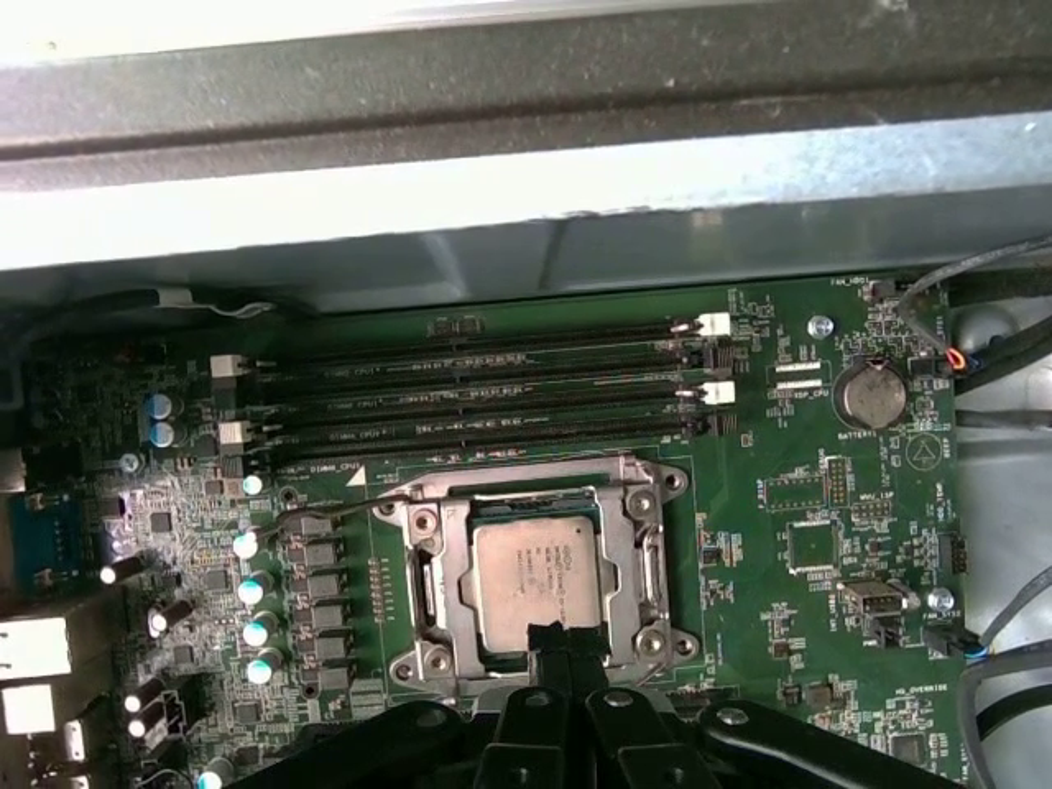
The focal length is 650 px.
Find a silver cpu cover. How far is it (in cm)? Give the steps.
Location: (490, 574)
Opposite edges: (408, 586), (665, 565)
Apparent span = √((665 − 408)² + (586 − 565)²) = 258 px
True span ≈ 8.3 cm
Distance from the camera = focal length × true span / apparent span = 650 × 8.3 / 258 = 20.9 cm
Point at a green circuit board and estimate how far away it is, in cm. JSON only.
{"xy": [806, 505], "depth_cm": 21.4}
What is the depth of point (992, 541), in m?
0.229
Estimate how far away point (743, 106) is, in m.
0.061
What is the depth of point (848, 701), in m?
0.218
